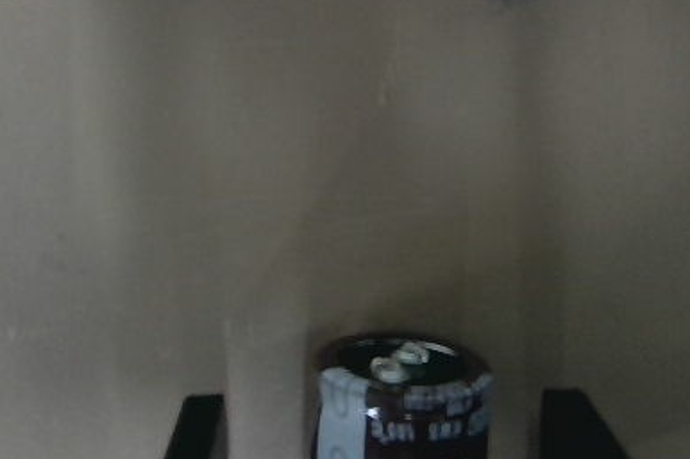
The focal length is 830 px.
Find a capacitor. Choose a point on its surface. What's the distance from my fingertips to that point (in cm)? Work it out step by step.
Where the fingertips would meet: pixel (379, 435), depth: about 16.0 cm
Capacitor: pixel (404, 399), depth: about 12.8 cm
Ahead = object depth - fingertip depth = 12.8 - 16.0 = -3.2 cm
Right of the fingertips: about 0.1 cm
Down from the fingertips: about -1.7 cm
Straight-line distance = sqrt(ahead^2 + right^2 + down^2) = sqrt((-3.2)^2 + 0.1^2 + (-1.7)^2) = 3.6 cm
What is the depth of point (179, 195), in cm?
15.2
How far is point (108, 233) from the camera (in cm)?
15.3
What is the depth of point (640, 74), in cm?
15.2
